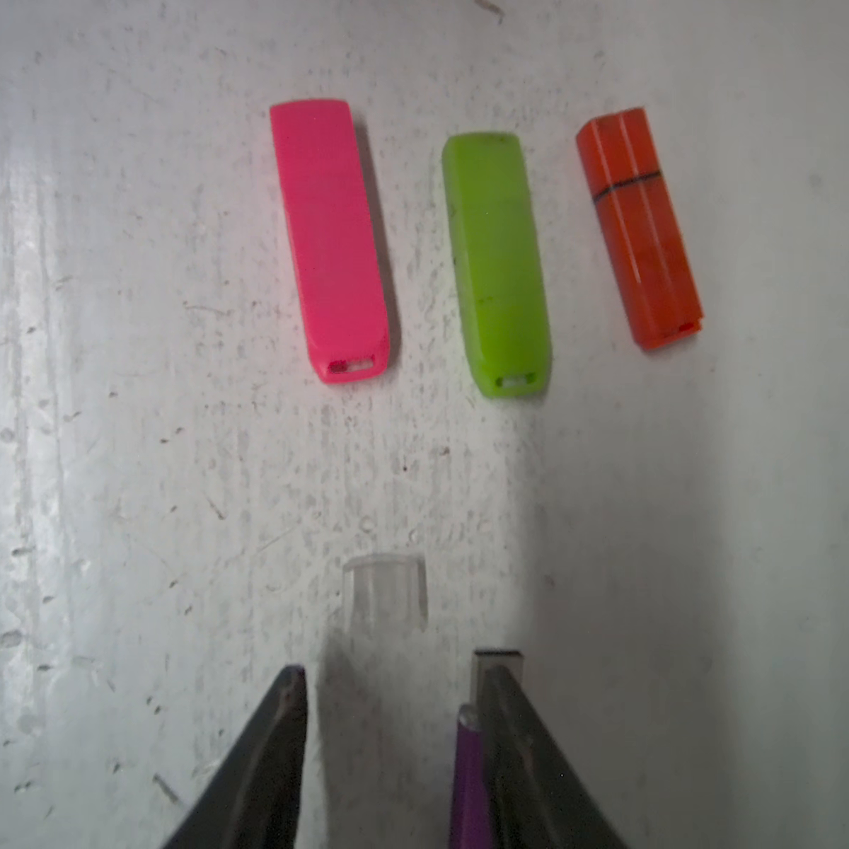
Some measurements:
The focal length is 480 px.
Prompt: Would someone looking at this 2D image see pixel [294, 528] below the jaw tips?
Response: No.

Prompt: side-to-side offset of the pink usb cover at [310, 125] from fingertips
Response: Laterally, the pink usb cover lies away from the gripper tips by 19 mm left.

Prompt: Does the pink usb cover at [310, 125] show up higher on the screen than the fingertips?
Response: Yes.

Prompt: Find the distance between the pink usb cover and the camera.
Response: The pink usb cover appears at a camera distance of 104 mm.

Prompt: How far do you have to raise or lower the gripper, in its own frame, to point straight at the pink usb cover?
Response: From the hand camera's perspective, the pink usb cover is offset from the gripper centerline by 95 mm up.

